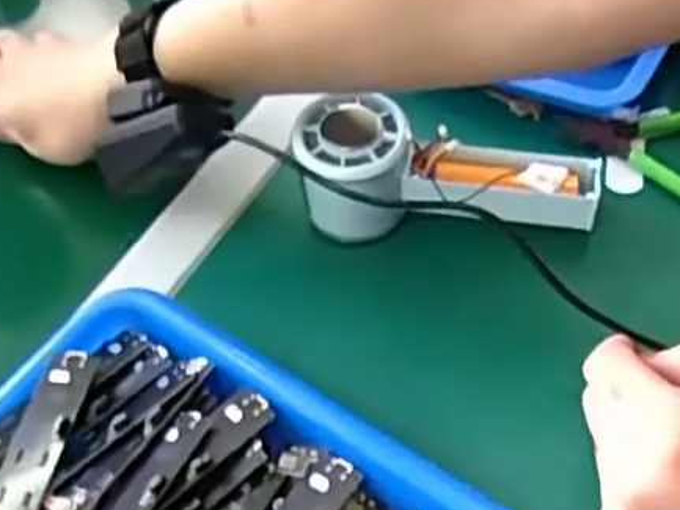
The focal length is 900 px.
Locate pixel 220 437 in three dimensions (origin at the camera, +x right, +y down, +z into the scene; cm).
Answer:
(-5.1, 7.8, 38.7)

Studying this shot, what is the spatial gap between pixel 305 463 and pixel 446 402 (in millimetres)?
81

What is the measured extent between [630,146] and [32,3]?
509 millimetres

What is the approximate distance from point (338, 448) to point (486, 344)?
98 mm

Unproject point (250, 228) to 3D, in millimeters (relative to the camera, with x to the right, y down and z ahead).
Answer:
(-48, -14, 491)

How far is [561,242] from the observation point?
45.5 centimetres

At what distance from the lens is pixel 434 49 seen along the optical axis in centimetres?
35.2

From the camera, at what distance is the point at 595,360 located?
336 mm

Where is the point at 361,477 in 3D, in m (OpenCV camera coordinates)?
(0.009, 0.093, 0.374)

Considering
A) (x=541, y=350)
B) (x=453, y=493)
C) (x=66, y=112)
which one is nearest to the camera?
(x=453, y=493)

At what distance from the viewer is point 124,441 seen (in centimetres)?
39.0

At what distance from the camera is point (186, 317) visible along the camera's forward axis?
1.412 ft

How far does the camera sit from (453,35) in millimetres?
342

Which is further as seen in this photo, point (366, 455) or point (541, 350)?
point (541, 350)

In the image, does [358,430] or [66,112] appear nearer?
[358,430]

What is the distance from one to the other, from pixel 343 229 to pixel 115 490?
0.17 m

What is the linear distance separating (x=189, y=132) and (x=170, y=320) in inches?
3.57

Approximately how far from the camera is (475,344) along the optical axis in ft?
1.44

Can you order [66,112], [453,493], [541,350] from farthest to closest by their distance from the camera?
[66,112] > [541,350] > [453,493]

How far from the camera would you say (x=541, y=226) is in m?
0.45

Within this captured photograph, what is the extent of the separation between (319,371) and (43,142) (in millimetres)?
203

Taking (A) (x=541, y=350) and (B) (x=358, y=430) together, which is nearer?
(B) (x=358, y=430)

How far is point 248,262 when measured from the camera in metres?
0.47
